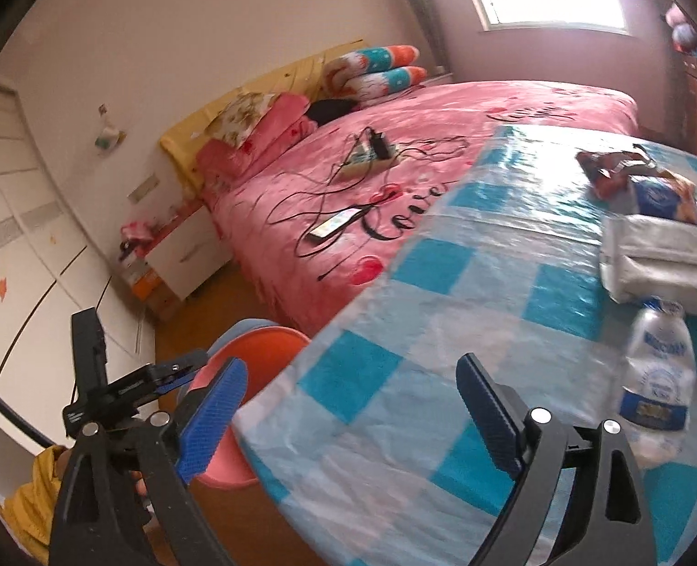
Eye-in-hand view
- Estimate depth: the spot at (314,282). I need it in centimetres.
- Somewhere near 45.5 centimetres.
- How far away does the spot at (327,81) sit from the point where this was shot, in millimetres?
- It's about 1741 millimetres away.
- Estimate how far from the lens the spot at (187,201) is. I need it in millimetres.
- Approximately 1721 millimetres.
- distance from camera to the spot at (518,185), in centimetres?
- Maybe 25.5 centimetres.
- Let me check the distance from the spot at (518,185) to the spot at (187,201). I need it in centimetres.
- About 203.2 centimetres apart.
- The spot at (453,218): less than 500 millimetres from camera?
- Yes
